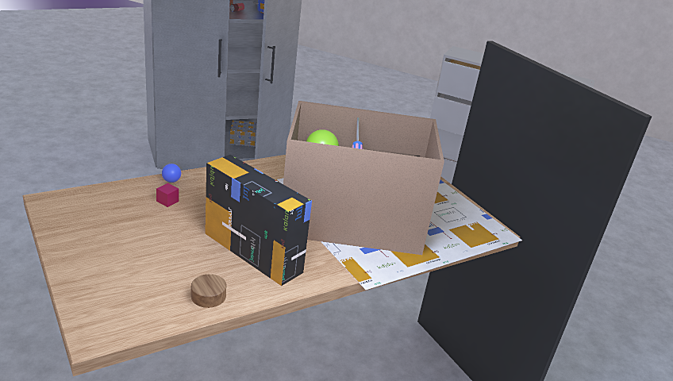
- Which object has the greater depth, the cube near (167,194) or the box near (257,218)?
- the cube
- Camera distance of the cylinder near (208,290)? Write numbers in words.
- one hundred eight centimetres
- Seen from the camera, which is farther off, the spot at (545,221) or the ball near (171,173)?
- the spot at (545,221)
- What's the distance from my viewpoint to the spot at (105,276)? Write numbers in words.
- one hundred twelve centimetres
